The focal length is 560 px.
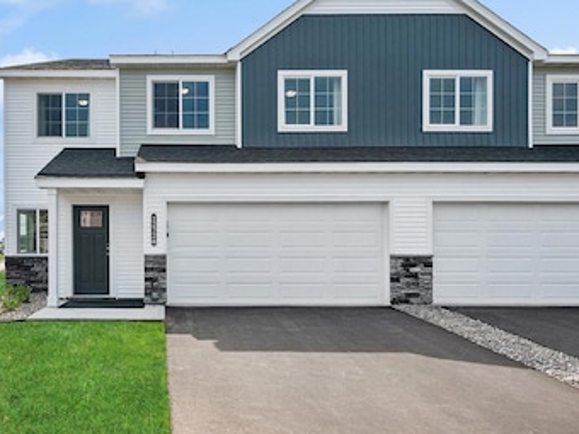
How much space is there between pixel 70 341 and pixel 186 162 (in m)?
4.80

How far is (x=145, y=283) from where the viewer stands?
12316 mm

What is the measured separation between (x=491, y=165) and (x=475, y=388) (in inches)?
275

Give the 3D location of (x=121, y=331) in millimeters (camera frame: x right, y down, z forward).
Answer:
(-3000, 2026, 9820)

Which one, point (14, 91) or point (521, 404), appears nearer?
point (521, 404)

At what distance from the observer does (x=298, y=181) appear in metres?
12.8

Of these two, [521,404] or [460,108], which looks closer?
[521,404]

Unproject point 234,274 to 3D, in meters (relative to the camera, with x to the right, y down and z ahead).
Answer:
(-1.30, 1.32, 12.92)

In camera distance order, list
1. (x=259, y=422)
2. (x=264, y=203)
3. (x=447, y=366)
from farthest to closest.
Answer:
(x=264, y=203) → (x=447, y=366) → (x=259, y=422)

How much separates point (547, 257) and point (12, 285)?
1313 centimetres

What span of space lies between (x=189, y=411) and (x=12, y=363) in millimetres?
3209

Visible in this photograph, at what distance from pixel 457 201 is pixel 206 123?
20.8 ft

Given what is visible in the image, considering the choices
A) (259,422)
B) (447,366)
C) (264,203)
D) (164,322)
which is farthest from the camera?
(264,203)

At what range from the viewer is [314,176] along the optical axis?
12800 millimetres

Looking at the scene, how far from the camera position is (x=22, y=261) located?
14.1 m

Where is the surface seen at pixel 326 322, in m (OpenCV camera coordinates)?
(0.70, 2.09, 11.36)

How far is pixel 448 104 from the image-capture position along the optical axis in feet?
47.4

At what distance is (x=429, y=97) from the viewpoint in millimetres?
14341

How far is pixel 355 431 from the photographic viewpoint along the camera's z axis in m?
5.67

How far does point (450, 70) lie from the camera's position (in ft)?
47.2

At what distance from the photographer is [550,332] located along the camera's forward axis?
1072 centimetres

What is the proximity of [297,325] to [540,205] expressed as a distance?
668 cm
